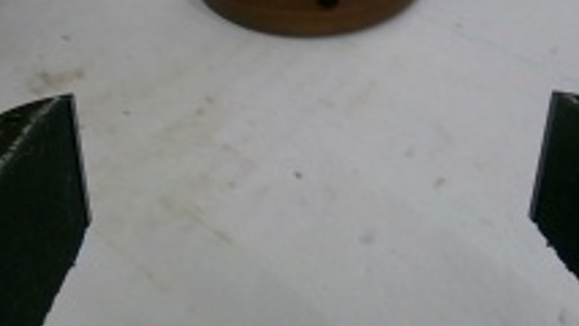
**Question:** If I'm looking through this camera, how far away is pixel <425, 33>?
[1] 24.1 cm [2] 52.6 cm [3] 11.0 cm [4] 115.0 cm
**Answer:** 1

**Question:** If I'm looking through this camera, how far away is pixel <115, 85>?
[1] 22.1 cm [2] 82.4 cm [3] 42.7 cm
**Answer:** 1

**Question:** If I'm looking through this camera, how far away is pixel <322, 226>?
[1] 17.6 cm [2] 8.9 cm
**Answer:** 1

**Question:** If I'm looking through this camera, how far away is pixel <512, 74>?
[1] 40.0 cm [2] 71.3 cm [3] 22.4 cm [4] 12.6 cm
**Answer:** 3

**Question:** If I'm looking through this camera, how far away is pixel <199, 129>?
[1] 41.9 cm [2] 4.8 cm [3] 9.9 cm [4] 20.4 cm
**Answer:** 4

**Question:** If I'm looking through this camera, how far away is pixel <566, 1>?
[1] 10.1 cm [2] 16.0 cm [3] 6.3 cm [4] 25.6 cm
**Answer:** 4

